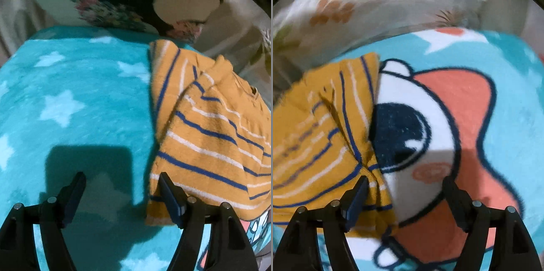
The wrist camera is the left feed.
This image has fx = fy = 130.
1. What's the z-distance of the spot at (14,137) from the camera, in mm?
106
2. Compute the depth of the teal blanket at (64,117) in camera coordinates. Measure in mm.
126
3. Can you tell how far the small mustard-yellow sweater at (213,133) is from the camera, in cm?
11.8
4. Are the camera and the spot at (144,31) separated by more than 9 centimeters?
yes
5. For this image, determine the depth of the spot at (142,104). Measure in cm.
14.6
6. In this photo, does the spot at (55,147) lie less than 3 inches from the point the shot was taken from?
no
